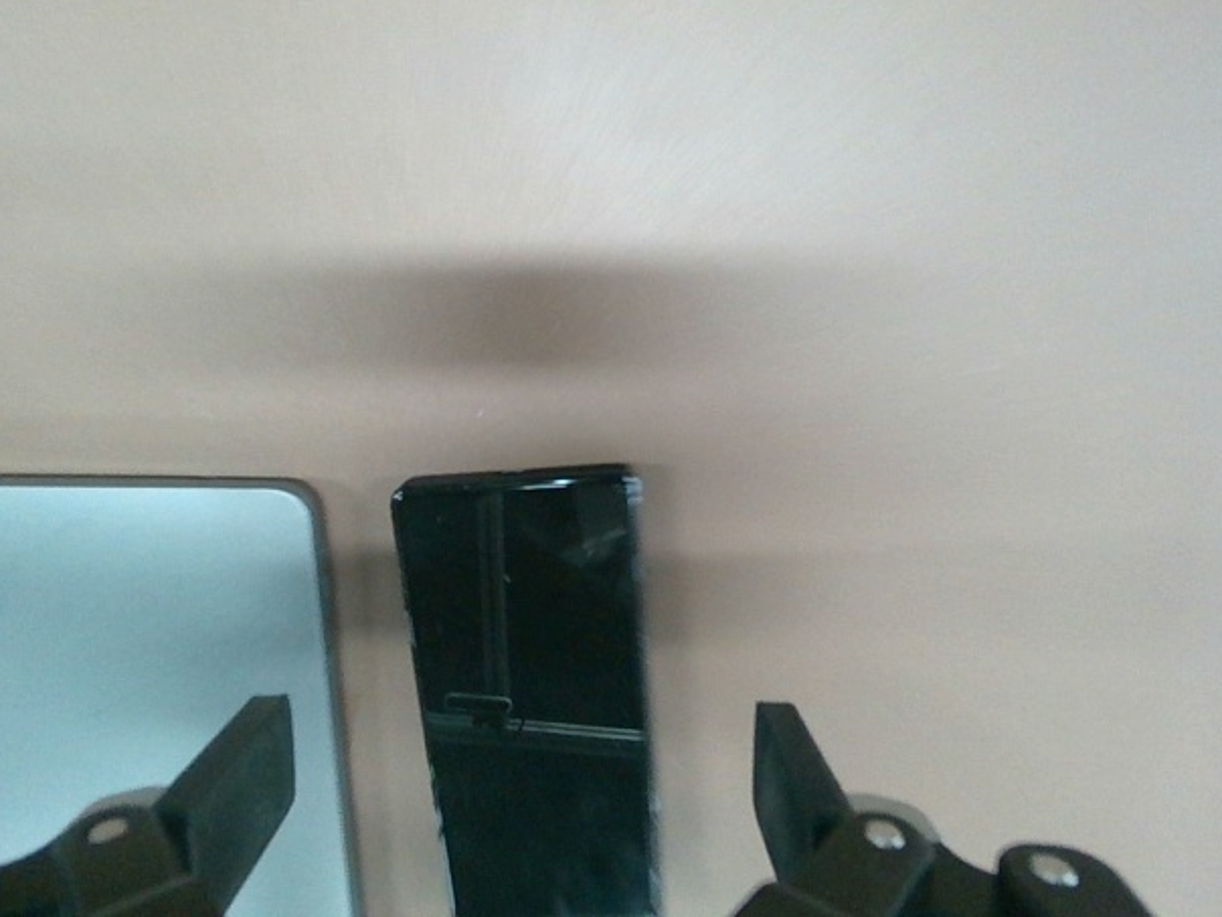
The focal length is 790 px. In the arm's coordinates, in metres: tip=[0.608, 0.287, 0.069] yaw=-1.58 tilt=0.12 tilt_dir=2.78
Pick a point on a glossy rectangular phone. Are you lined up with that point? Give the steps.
Glossy rectangular phone: pixel (522, 571)
Going straight down, the gripper lands at: (551, 599)
Error right in the picture ≈ -0.008 m
Error up in the picture ≈ 0.009 m
Picture right, in the arm's axes = (cos(yaw), sin(yaw)) = (cos(-1.58), sin(-1.58)) = (-0.009, -1.000)
Picture up, in the arm's axes = (-sin(yaw), cos(yaw)) = (1.000, -0.009)
Move = error right × picture right + error up × picture up = -0.008 × (-0.009, -1.000) + 0.009 × (1.000, -0.009) = (0.009, 0.008) m
Goal = tip + move = (0.608, 0.287) + (0.009, 0.008) = (0.617, 0.295) m
Distance to move = √(0.009² + 0.008²) = 0.012 m
Lined up (within 0.02 m)? 0.012 < 0.02, so yes
